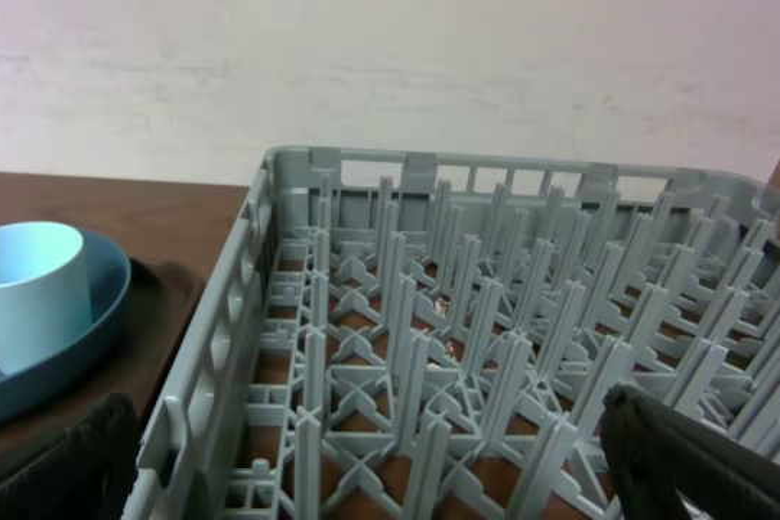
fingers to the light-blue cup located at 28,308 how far roughly 0.259 m
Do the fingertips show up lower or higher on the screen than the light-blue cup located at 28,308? lower
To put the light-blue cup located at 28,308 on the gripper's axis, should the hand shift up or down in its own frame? down
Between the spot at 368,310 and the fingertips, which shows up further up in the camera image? the spot at 368,310
